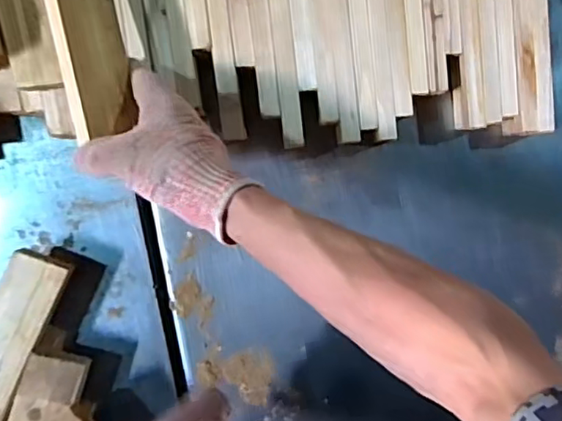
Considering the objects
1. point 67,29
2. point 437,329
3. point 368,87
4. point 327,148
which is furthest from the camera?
point 327,148

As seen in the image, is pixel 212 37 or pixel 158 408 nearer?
pixel 212 37

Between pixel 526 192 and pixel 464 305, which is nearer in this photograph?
pixel 464 305

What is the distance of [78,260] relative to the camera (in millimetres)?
604

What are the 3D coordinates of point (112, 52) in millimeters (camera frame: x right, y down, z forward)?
(-134, -132, 505)

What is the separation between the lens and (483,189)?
584 millimetres

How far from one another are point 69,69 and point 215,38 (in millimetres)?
126

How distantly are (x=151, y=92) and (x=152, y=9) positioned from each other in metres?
0.111

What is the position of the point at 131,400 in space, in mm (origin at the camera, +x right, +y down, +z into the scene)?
(-142, 189, 608)

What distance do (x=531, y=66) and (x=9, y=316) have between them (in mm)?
546

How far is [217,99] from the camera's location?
546mm

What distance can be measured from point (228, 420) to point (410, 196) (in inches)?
11.77

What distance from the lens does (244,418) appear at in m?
0.608

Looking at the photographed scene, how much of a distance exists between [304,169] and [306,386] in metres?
0.228

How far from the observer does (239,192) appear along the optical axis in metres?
0.424

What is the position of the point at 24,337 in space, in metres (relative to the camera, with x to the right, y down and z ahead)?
(-0.225, 0.116, 0.576)

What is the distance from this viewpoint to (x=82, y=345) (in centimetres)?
60.8

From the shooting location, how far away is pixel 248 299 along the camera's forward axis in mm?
602

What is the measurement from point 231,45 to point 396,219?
237mm

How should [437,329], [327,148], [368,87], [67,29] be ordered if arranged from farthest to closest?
[327,148], [368,87], [67,29], [437,329]

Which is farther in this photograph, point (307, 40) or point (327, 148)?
point (327, 148)

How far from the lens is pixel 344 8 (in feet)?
1.741

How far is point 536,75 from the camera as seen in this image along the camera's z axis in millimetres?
524
